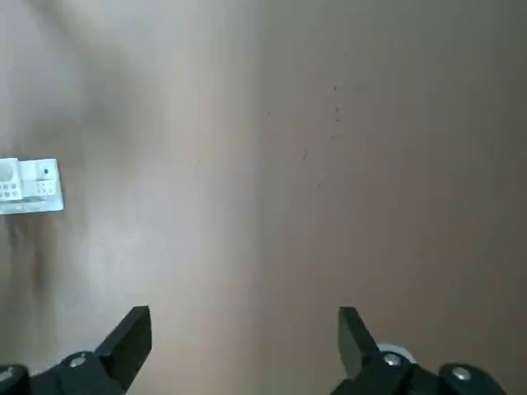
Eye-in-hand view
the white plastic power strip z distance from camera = 24.0in
